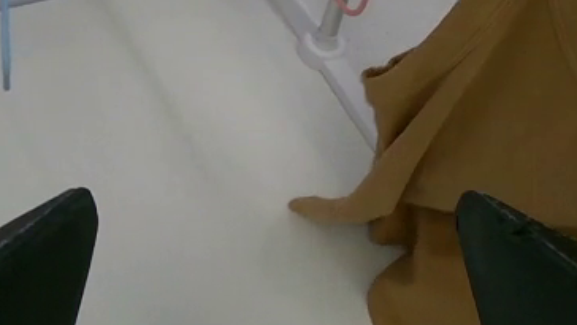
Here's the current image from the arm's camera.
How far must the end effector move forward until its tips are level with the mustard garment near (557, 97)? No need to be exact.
15 centimetres.
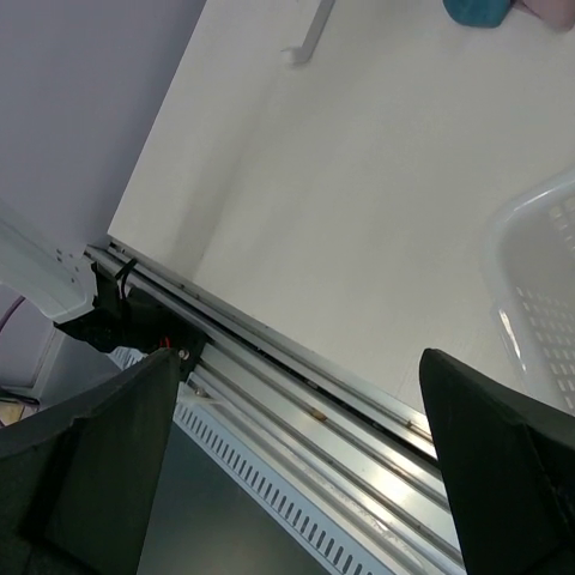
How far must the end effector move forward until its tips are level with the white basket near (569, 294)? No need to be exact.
14 centimetres.
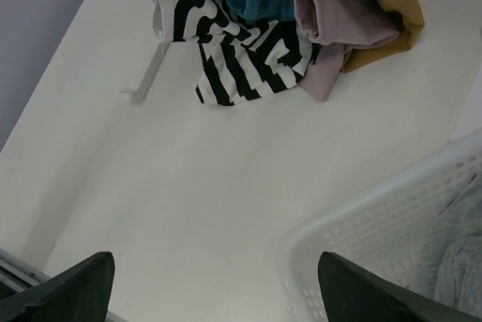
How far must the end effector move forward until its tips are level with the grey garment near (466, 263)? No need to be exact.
7 centimetres.
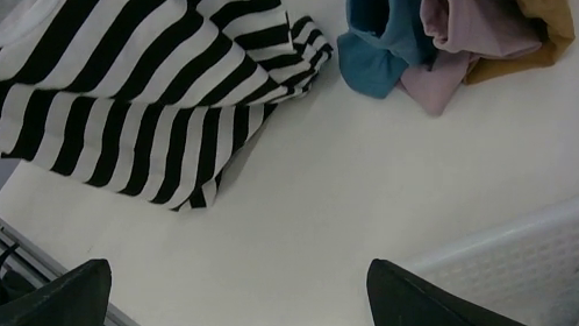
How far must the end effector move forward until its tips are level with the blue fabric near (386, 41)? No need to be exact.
31 centimetres.
